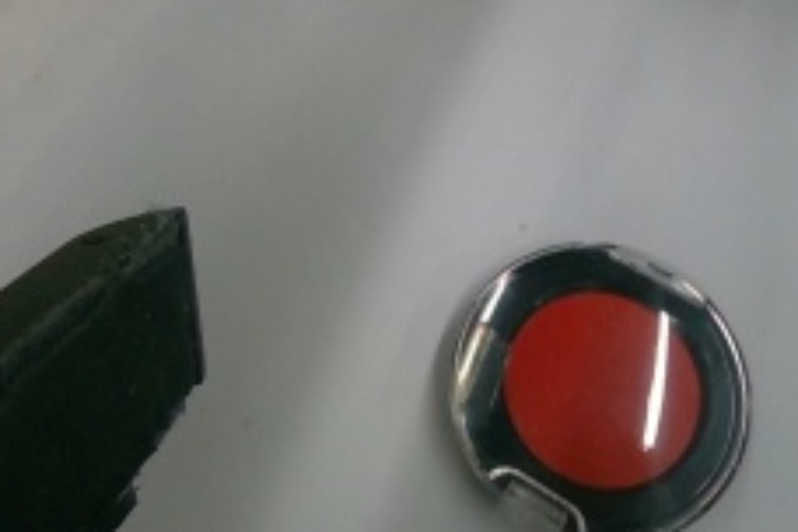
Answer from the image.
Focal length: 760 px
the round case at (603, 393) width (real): 6.0 cm.
